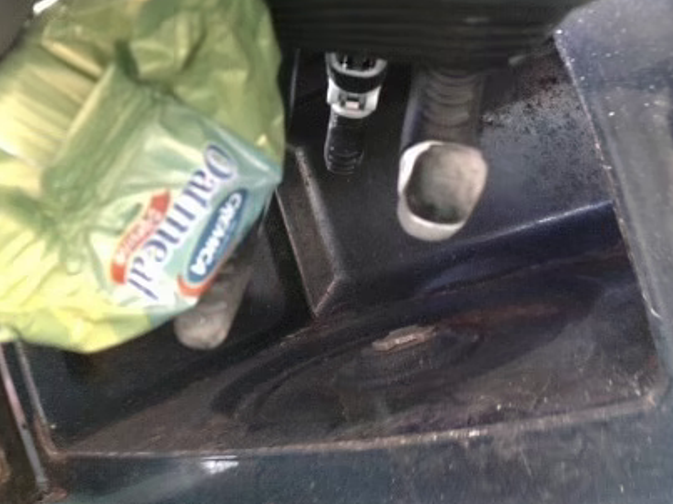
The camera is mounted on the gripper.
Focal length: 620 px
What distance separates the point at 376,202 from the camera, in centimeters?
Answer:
Estimated at 53.7 centimeters.
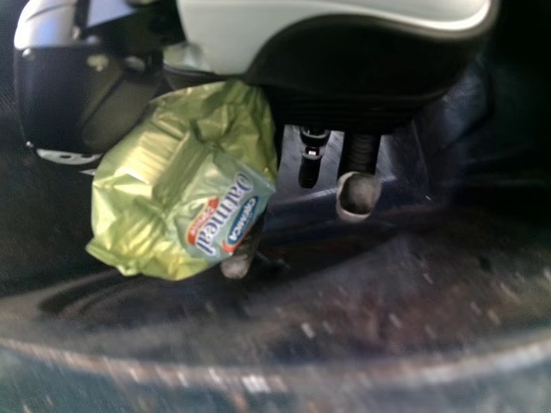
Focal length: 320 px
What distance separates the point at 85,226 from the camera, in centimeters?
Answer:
Estimated at 27.1 centimeters.
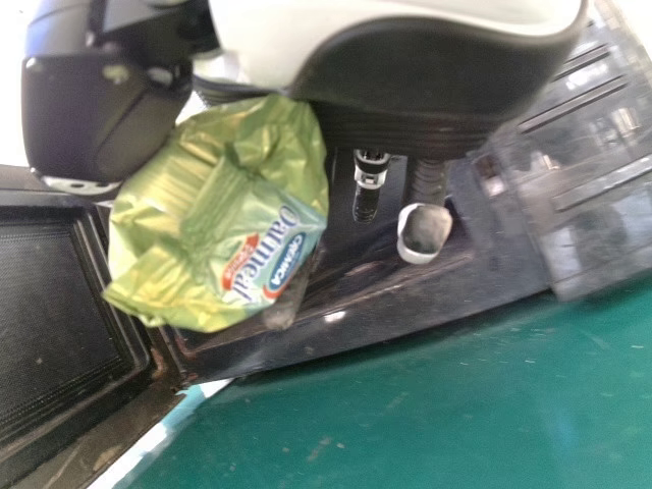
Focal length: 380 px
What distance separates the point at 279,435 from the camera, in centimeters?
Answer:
Estimated at 22.0 centimeters.
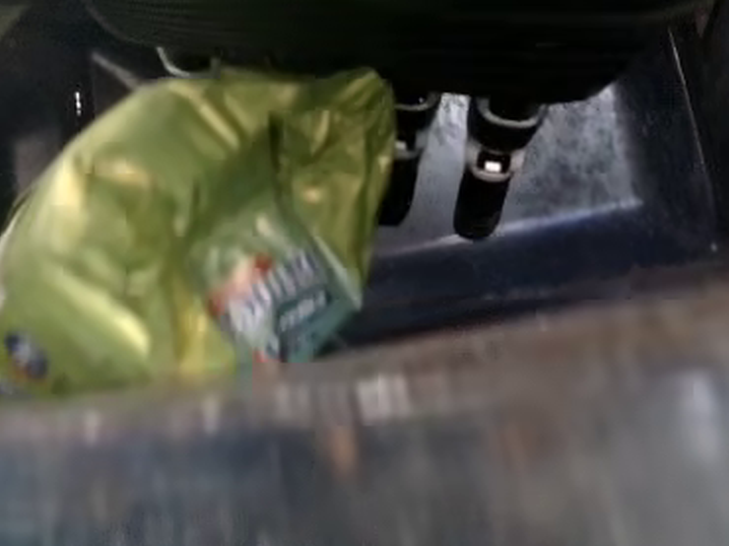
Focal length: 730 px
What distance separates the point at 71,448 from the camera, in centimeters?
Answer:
Estimated at 6.3 centimeters.
